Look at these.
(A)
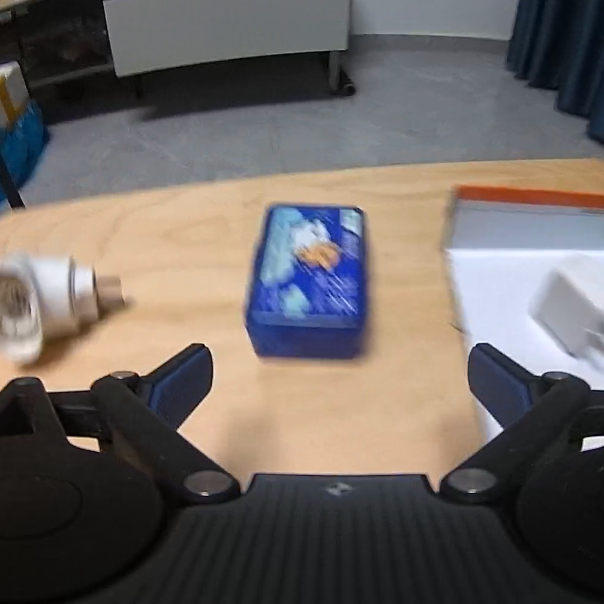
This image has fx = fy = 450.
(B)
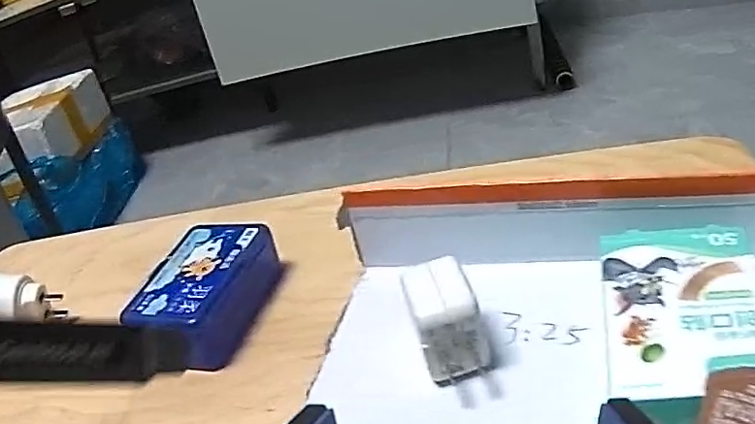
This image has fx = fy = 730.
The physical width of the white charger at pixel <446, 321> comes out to 2.7cm.
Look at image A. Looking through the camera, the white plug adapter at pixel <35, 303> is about 18.8cm away.
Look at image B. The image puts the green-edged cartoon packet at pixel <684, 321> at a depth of 27.0cm.
